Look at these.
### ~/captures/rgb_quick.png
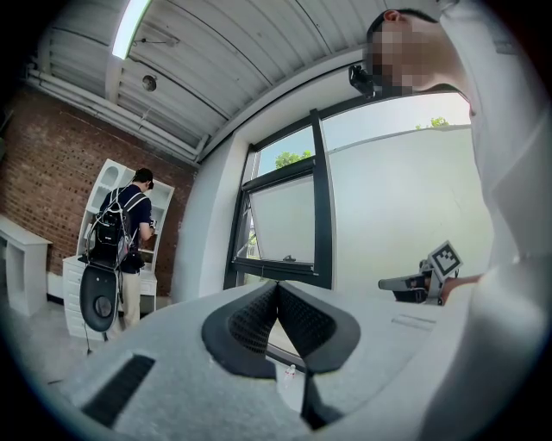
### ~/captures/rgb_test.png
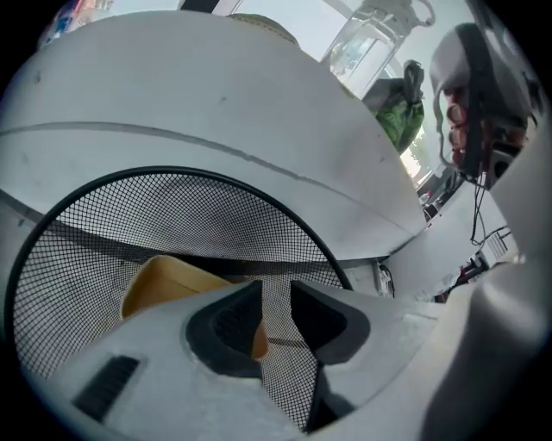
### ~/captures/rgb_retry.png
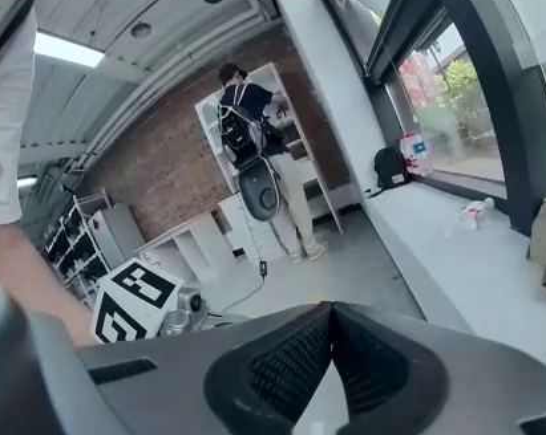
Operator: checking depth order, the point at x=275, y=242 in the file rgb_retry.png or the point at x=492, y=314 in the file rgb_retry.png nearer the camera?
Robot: The point at x=492, y=314 in the file rgb_retry.png
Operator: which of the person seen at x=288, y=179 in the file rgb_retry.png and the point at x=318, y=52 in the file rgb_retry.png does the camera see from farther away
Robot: The person seen at x=288, y=179 in the file rgb_retry.png
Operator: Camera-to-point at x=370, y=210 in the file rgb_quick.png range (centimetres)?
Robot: 71.4cm
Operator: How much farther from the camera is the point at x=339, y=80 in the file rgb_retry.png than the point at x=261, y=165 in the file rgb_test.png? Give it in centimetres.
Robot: 89.6cm
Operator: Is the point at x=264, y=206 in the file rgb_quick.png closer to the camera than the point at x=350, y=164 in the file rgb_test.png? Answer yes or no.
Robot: No
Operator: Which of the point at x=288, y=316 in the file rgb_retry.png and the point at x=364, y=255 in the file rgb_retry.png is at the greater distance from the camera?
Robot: The point at x=364, y=255 in the file rgb_retry.png
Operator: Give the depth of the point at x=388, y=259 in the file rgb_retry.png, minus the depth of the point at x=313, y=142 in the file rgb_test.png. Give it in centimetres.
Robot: 100.5cm
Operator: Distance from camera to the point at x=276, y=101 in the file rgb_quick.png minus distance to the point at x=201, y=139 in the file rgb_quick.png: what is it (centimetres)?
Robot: -66.5cm
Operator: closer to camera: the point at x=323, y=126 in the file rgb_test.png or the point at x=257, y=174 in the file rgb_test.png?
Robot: The point at x=323, y=126 in the file rgb_test.png
